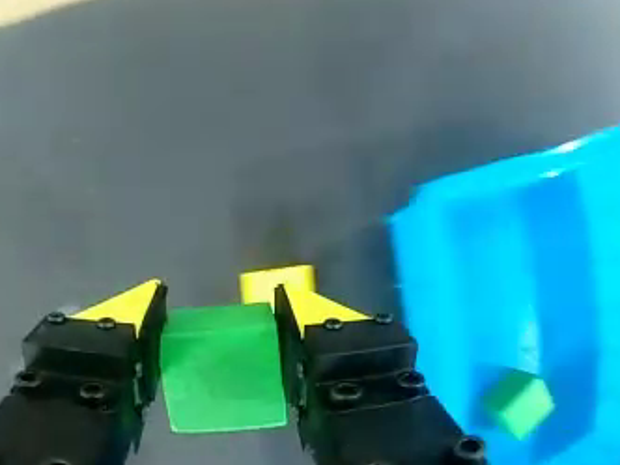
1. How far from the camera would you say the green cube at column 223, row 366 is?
10.1 cm.
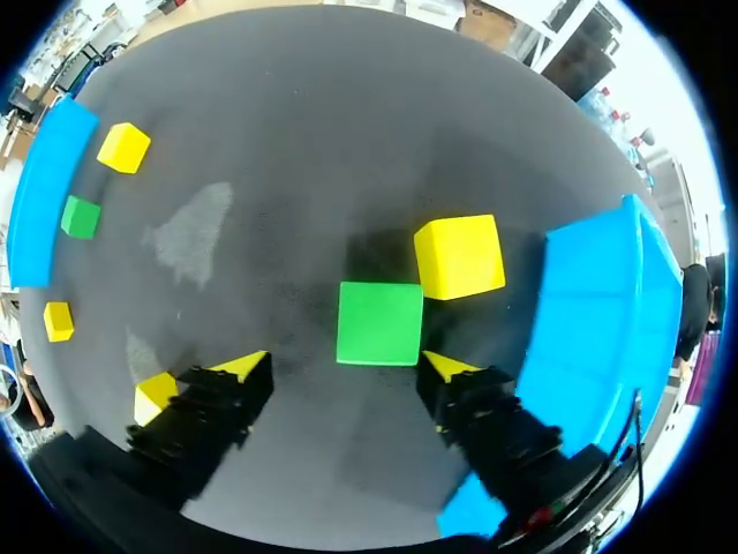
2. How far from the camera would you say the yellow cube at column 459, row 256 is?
8.2 cm.
